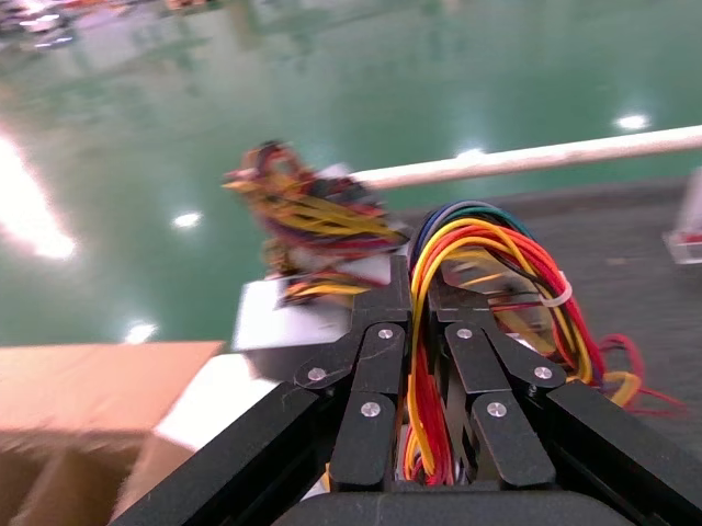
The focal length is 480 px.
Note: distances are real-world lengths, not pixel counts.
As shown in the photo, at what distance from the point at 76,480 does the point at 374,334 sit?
1.453ft

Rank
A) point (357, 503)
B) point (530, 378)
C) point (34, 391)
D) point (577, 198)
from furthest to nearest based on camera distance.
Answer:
point (577, 198), point (34, 391), point (530, 378), point (357, 503)

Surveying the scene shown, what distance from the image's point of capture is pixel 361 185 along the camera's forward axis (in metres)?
0.45

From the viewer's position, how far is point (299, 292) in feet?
1.20

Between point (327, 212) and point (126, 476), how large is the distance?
0.31 metres

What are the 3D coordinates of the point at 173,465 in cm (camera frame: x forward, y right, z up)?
(40.9, -14.8, -17.0)

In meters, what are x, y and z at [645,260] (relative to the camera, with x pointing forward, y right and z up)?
(0.494, 0.319, 0.003)

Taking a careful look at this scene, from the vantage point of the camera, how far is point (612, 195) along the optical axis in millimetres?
578

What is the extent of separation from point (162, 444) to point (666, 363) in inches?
17.48

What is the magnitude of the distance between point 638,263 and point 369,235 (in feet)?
1.05

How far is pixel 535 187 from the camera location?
62.9 centimetres

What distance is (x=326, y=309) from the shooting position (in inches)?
14.46

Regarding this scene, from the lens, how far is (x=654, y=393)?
386 mm

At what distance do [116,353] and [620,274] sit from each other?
1.819 feet

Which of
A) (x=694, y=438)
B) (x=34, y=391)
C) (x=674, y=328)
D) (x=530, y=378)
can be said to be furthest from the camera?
(x=34, y=391)

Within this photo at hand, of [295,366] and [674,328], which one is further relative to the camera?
[674,328]

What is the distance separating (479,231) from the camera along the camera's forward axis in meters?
0.15

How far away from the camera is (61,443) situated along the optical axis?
445 millimetres

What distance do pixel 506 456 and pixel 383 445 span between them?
0.82 inches

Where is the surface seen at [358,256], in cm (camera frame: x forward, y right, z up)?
(37.2, 0.6, 0.4)

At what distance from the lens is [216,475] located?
0.255ft

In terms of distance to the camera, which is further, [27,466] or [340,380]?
[27,466]

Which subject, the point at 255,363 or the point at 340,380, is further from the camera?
the point at 255,363
